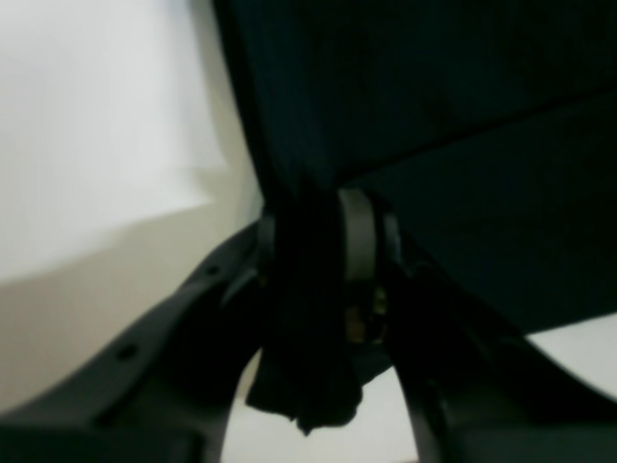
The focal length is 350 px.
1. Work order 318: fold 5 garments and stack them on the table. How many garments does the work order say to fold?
5 garments
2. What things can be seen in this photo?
A black piece of cloth on a pale surface, with the blurry fingers of a gripper in front of it.
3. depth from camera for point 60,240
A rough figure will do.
around 15 cm
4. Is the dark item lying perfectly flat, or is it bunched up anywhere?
Bunched up near the gripper
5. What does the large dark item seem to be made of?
Fabric
